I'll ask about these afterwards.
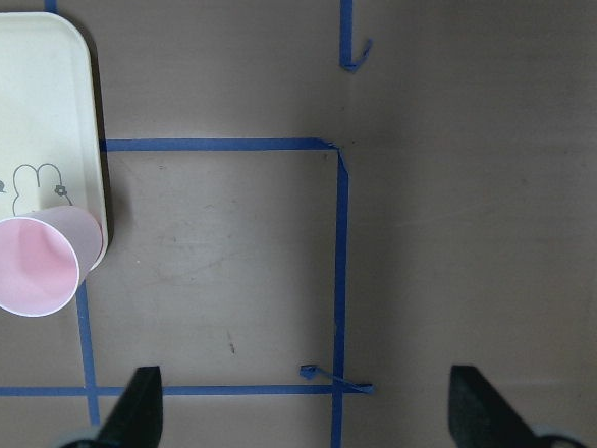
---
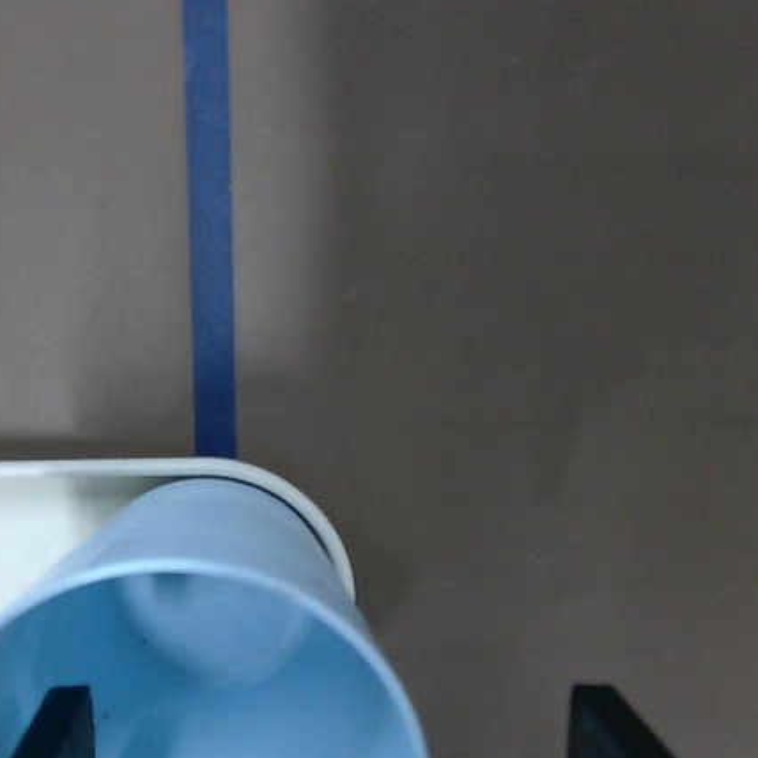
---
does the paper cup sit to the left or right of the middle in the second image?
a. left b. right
a

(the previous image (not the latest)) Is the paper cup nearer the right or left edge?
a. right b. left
b

